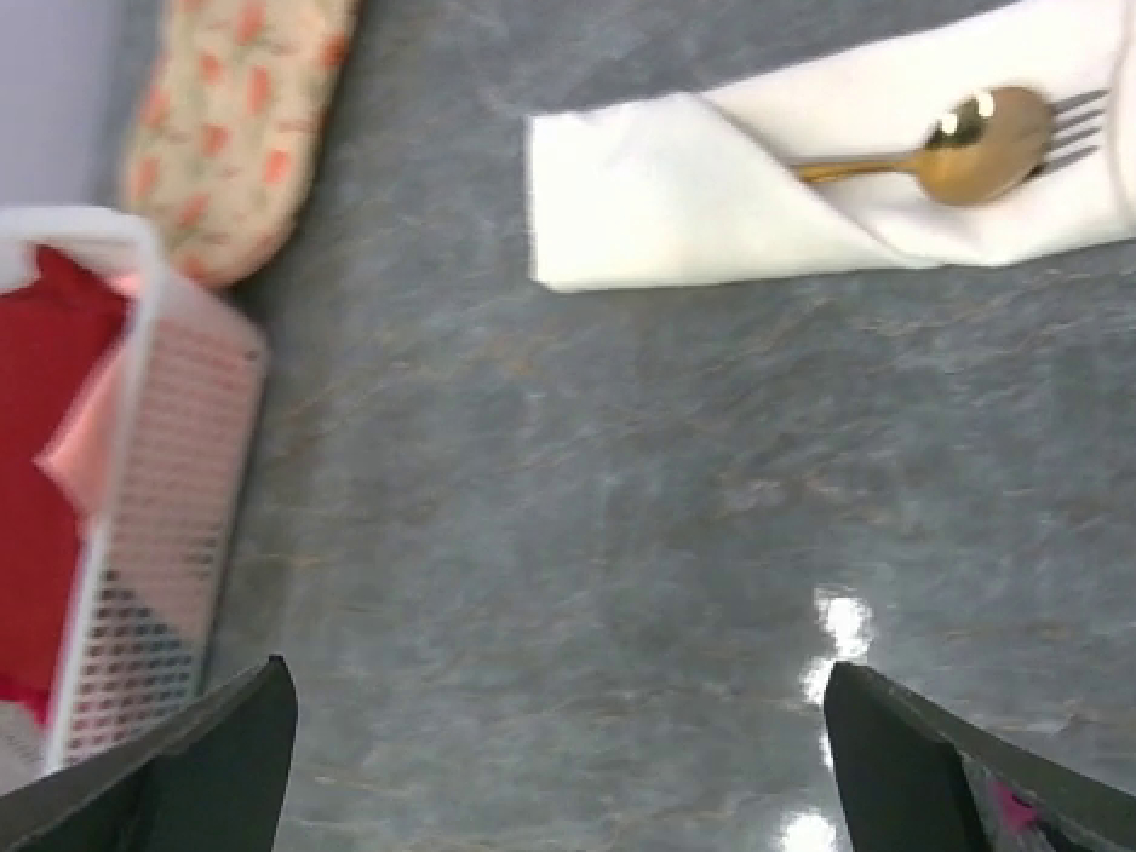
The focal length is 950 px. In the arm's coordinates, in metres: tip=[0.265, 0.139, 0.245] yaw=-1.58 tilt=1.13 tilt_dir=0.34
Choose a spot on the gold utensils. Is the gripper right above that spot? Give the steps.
Gold utensils: pixel (974, 144)
Spot straight below the gripper: (952, 685)
Gap right in the image ≈ 0.029 m
Gap up in the image ≈ 0.180 m
Image right, in the arm's axes = (cos(yaw), sin(yaw)) = (cos(-1.58), sin(-1.58)) = (-0.009, -1.000)
Image up, in the arm's axes = (-sin(yaw), cos(yaw)) = (1.000, -0.009)
Move = gap right × image right + gap up × image up = 0.029 × (-0.009, -1.000) + 0.180 × (1.000, -0.009) = (0.180, -0.031) m
Goal = tip + move = (0.265, 0.139) + (0.180, -0.031) = (0.445, 0.108) m
Distance to move = √(0.180² + (-0.031)²) = 0.183 m
Lined up (within 0.02 m)? 0.183 ≥ 0.02, so no
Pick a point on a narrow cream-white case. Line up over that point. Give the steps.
Narrow cream-white case: pixel (771, 173)
Spot straight below the gripper: (952, 685)
Gap right in the image ≈ -0.044 m
Gap up in the image ≈ 0.195 m
Image right, in the arm's axes = (cos(yaw), sin(yaw)) = (cos(-1.58), sin(-1.58)) = (-0.009, -1.000)
Image up, in the arm's axes = (-sin(yaw), cos(yaw)) = (1.000, -0.009)
Move = gap right × image right + gap up × image up = -0.044 × (-0.009, -1.000) + 0.195 × (1.000, -0.009) = (0.195, 0.042) m
Goal = tip + move = (0.265, 0.139) + (0.195, 0.042) = (0.460, 0.181) m
Distance to move = √(0.195² + 0.042²) = 0.199 m
Lined up to begin with (within 0.02 m)? 0.199 ≥ 0.02, so no
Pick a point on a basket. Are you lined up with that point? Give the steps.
Basket: pixel (165, 502)
Spot straight below the gripper: (952, 685)
Gap right in the image ≈ -0.396 m
Gap up in the image ≈ 0.106 m
Image right, in the arm's axes = (cos(yaw), sin(yaw)) = (cos(-1.58), sin(-1.58)) = (-0.009, -1.000)
Image up, in the arm's axes = (-sin(yaw), cos(yaw)) = (1.000, -0.009)
Move = gap right × image right + gap up × image up = -0.396 × (-0.009, -1.000) + 0.106 × (1.000, -0.009) = (0.110, 0.395) m
Goal = tip + move = (0.265, 0.139) + (0.110, 0.395) = (0.375, 0.534) m
Distance to move = √(0.110² + 0.395²) = 0.410 m
Lined up (within 0.02 m)? 0.410 ≥ 0.02, so no
